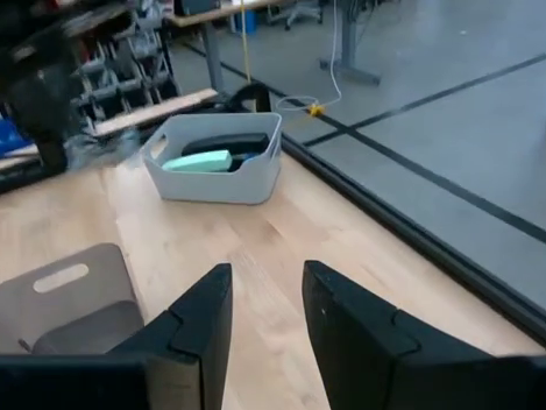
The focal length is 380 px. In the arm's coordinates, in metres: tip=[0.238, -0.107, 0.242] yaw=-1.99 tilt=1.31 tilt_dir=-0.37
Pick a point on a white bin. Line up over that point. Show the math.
White bin: pixel (252, 175)
Where the gripper would land: below the image
Offset right in the image ≈ -0.011 m
Offset up in the image ≈ 0.368 m
Image right, in the arm's axes = (cos(yaw), sin(yaw)) = (cos(-1.99), sin(-1.99)) = (-0.407, -0.913)
Image up, in the arm's axes = (-sin(yaw), cos(yaw)) = (0.913, -0.407)
Move = offset right × image right + offset up × image up = -0.011 × (-0.407, -0.913) + 0.368 × (0.913, -0.407) = (0.340, -0.140) m
Target = tip + move = (0.238, -0.107) + (0.340, -0.140) = (0.578, -0.247) m
Distance to move = √(0.340² + (-0.140)²) = 0.368 m
Already lined up (within 0.02 m)? 0.368 ≥ 0.02, so no
